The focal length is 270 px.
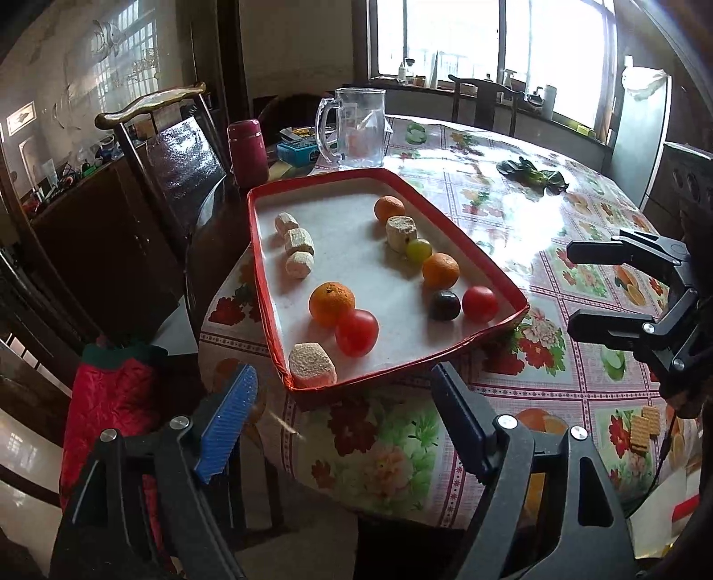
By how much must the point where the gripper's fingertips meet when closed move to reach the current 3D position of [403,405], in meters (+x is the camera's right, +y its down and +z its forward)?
(0.042, 0.043, 0.045)

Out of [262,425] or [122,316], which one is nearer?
[262,425]

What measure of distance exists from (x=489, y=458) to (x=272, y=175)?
0.590m

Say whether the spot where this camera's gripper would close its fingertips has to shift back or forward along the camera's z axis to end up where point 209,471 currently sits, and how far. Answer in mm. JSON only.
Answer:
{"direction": "back", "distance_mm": 68}

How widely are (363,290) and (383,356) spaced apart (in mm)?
70

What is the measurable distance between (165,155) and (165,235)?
209 millimetres

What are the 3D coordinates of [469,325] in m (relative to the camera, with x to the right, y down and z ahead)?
(0.108, 0.028, 0.216)

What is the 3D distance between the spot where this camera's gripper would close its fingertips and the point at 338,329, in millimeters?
61

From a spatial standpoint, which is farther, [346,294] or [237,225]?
[237,225]

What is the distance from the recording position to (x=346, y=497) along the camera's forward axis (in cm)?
15.3

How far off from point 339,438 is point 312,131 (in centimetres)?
70.3

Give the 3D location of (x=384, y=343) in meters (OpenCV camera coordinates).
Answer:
(0.033, 0.039, 0.209)

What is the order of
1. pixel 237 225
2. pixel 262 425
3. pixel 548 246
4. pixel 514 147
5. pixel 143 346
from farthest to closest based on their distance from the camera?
1. pixel 514 147
2. pixel 143 346
3. pixel 237 225
4. pixel 548 246
5. pixel 262 425

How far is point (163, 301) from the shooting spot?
1123 mm

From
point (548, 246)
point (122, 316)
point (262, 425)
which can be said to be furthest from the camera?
point (122, 316)

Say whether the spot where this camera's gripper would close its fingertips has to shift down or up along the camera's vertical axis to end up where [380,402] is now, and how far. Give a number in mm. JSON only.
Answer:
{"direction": "down", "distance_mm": 41}

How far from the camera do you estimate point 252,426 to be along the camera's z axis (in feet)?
0.641

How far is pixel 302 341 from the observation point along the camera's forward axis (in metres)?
0.211

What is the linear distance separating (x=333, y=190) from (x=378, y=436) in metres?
0.324

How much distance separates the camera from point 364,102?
344mm

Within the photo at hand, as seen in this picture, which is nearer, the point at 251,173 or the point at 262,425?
the point at 262,425

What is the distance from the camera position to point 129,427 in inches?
12.47

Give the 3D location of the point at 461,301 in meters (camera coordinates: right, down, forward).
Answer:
(0.109, 0.009, 0.235)

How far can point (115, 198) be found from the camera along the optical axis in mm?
730

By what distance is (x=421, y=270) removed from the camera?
26.5 cm

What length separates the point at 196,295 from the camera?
29.5cm

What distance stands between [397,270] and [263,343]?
14.4 centimetres
